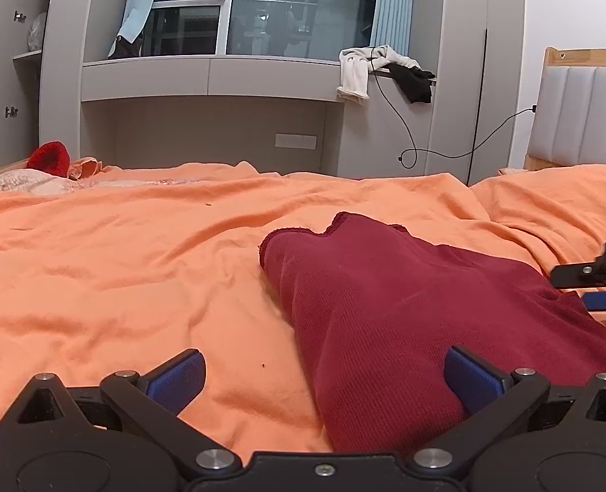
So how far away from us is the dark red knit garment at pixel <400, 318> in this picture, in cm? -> about 17.8 centimeters
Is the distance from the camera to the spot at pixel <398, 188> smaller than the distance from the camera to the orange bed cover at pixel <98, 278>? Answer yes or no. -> no
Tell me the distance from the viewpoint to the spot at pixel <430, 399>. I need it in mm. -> about 128 millimeters
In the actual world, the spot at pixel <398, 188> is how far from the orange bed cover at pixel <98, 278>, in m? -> about 0.547 meters
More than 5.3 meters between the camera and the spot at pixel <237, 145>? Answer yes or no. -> no
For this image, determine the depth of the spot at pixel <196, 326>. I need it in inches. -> about 9.5 inches
